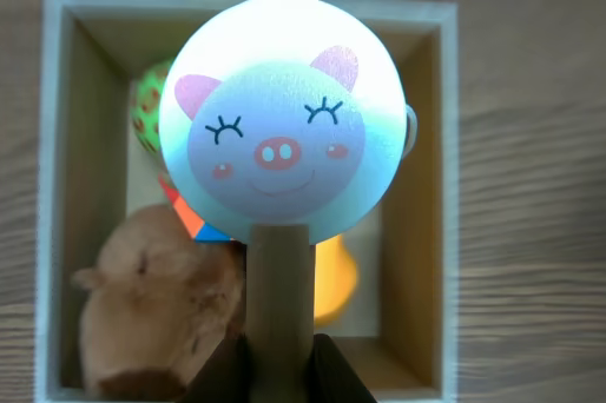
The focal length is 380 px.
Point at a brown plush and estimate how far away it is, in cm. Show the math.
Pixel: (164, 283)
Opposite edges: (157, 205), (157, 400)
Size in the image = 400 - 205 = 195 px
Physical size: about 9.0 cm
Distance = focal length * physical size / size in the image = 380 * 9.0 / 195 = 17.5 cm
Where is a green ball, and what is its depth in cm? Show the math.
Pixel: (145, 101)
Opposite edges: (144, 146), (154, 66)
Size in the image = sqrt((154 - 144)^2 + (146 - 66)^2) = 81 px
Physical size: about 4.5 cm
Distance = focal length * physical size / size in the image = 380 * 4.5 / 81 = 21.1 cm
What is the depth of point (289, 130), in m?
0.073
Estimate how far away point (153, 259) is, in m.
0.175
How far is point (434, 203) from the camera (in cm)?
19.1
